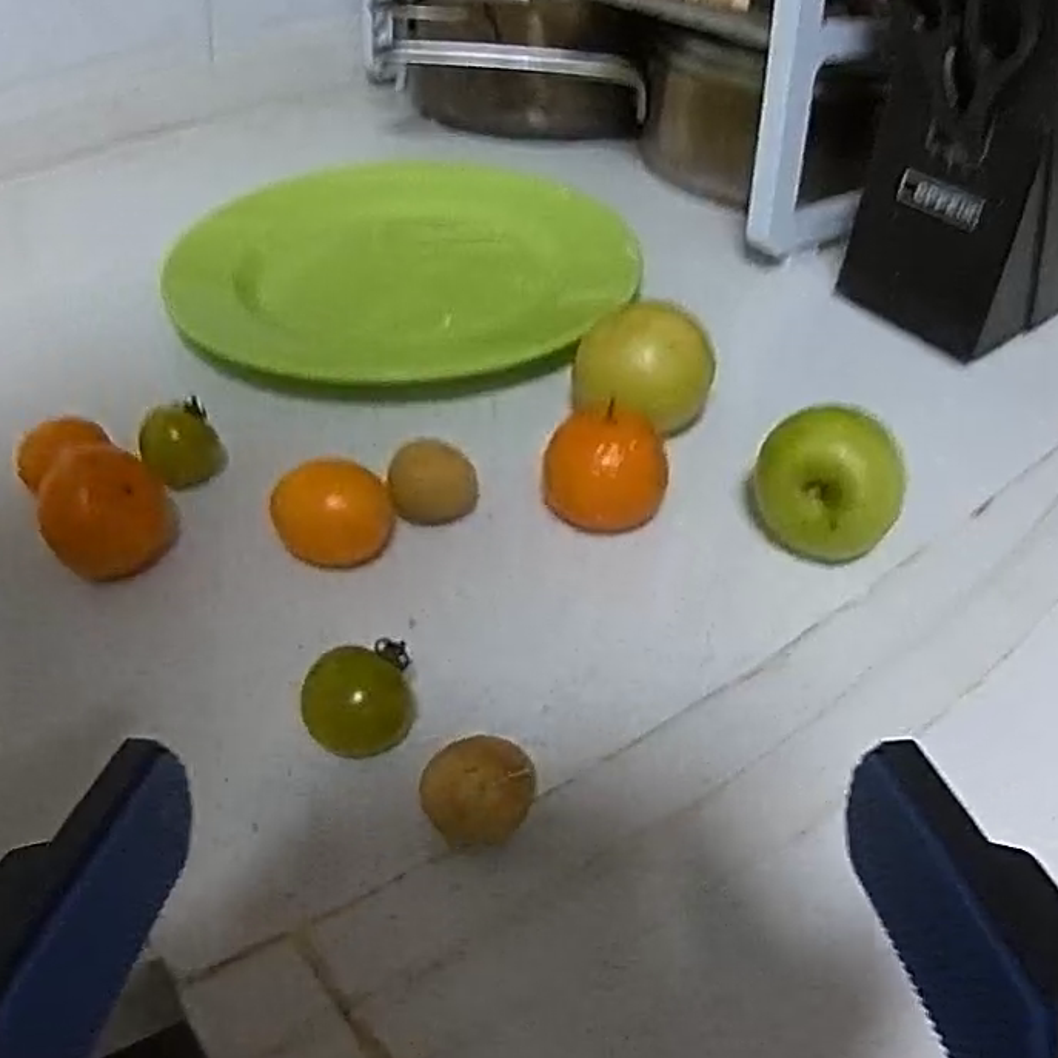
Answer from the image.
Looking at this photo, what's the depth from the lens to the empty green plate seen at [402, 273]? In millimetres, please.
440 millimetres or so.
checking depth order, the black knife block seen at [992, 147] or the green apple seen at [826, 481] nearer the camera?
That's the green apple.
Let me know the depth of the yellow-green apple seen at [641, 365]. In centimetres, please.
Around 32.5 centimetres.
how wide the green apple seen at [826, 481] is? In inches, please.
Just about 1.9 inches.
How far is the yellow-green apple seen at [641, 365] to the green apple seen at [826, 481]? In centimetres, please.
They're about 7.9 centimetres apart.
